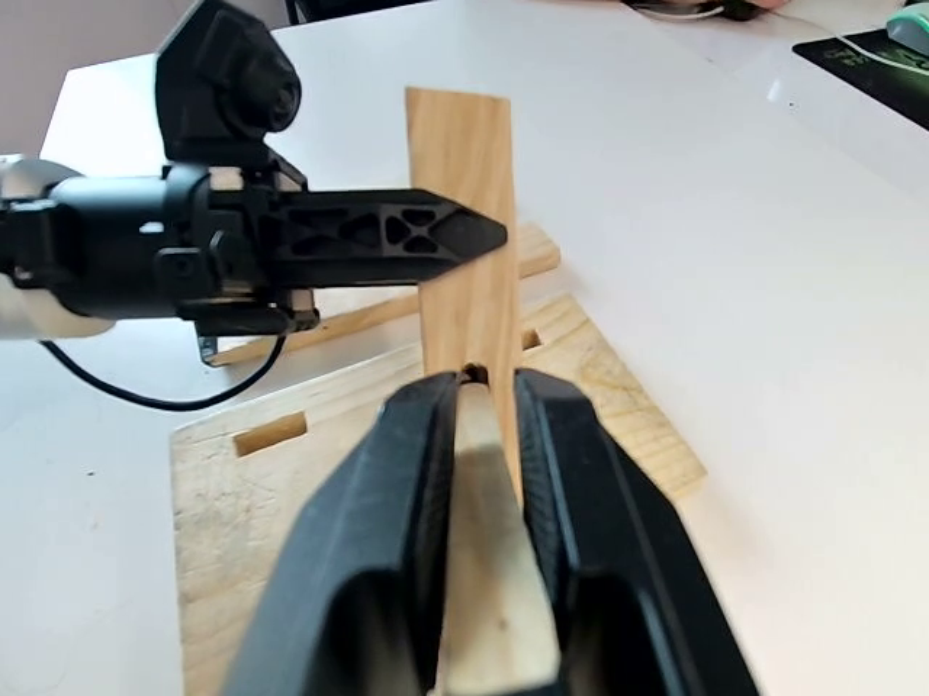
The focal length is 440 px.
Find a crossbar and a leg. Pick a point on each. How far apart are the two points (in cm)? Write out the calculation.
Crossbar: at (486, 582), depth ~ 7.0 cm
Leg: at (465, 190), depth ~ 14.9 cm
Difference across the image ~ 9.4 cm
Depth difference = 14.9 - 7.0 = 7.9 cm
Straight-line distance = sqrt(difference across the image**2 + depth difference**2) = sqrt(9.4**2 + 7.9**2) = 12.3 cm
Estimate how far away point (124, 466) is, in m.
0.240
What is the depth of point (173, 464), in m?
0.217
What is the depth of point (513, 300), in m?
0.152
